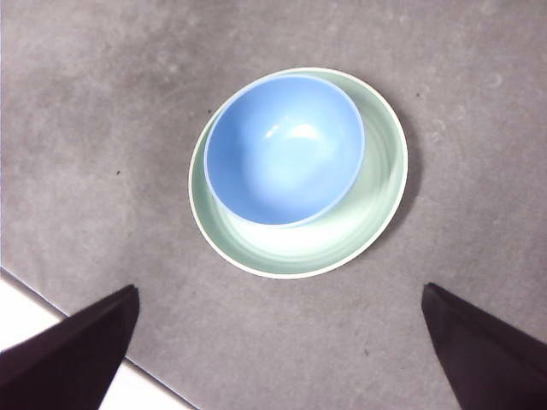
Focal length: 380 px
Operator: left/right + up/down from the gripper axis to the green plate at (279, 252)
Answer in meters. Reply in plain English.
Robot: Move 0.001 m left and 0.094 m down.
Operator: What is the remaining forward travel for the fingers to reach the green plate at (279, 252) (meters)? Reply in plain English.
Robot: Still 0.202 m.
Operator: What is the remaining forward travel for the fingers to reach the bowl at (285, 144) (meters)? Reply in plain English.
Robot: Still 0.271 m.
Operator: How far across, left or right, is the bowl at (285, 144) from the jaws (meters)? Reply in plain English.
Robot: From here, 0.005 m right.
